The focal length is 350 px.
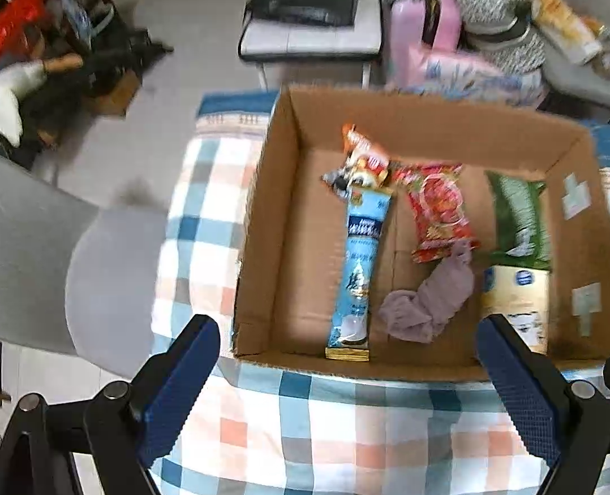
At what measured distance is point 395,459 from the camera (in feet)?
0.950

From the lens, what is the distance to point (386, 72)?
1089mm

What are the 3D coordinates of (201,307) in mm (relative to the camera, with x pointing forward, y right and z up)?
(372, -115, -67)

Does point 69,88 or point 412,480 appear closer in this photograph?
point 412,480

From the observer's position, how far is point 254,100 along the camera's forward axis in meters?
0.448

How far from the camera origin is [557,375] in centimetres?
7.0

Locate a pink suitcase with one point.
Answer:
[423,10]

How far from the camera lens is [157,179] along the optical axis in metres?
1.309

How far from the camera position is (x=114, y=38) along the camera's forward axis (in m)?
1.329

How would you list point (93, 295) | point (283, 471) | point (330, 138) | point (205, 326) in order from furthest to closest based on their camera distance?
point (93, 295), point (330, 138), point (283, 471), point (205, 326)

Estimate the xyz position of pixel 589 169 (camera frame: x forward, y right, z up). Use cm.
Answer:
(26.8, 29.8, 7.7)

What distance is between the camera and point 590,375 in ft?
0.916

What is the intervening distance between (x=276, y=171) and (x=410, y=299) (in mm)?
179

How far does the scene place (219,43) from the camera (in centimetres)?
151.3

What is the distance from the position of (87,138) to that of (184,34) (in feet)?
2.521

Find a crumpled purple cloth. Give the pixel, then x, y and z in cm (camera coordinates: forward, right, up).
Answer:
(429, 304), at (30.6, 11.4, -5.4)

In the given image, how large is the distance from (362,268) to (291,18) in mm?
890

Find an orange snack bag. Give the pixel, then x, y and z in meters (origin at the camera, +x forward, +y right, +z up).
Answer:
[361, 163], at (0.331, 0.055, 0.083)

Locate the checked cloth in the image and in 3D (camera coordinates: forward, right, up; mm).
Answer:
(355, 456), at (297, 43, -209)

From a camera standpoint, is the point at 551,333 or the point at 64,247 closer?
the point at 551,333

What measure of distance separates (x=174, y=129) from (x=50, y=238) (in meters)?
0.835

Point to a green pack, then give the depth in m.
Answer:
[519,219], 0.306 m

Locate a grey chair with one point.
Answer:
(21, 253)
